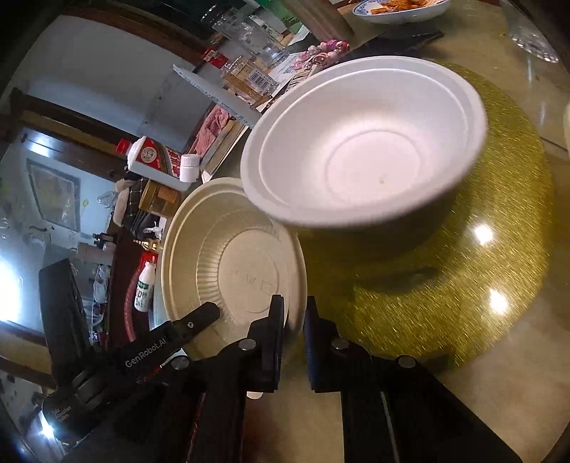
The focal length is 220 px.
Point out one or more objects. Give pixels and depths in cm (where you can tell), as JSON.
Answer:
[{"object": "white foam bowl", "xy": [363, 142], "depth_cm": 14.8}, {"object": "gold placemat", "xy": [499, 221]}]

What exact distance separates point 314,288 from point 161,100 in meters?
1.816

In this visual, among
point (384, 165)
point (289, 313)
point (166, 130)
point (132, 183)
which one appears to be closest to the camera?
point (289, 313)

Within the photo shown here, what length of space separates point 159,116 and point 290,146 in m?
1.831

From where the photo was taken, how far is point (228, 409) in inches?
1.89

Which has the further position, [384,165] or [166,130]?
[166,130]

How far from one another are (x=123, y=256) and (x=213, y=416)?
1382 millimetres

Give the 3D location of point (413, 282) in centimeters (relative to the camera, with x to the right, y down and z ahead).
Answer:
(7.8, 2.4, 12.3)

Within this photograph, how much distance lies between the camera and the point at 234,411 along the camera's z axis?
0.156 ft

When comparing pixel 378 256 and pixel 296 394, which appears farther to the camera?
pixel 296 394

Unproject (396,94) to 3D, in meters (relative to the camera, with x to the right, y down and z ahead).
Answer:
(0.076, -0.108, 0.117)

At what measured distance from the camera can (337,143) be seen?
0.158 meters

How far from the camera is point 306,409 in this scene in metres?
0.162

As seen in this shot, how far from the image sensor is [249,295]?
0.161 meters

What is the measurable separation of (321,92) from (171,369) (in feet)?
0.650

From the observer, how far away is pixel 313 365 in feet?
0.233

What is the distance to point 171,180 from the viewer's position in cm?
38.6

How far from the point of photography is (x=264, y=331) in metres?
0.090
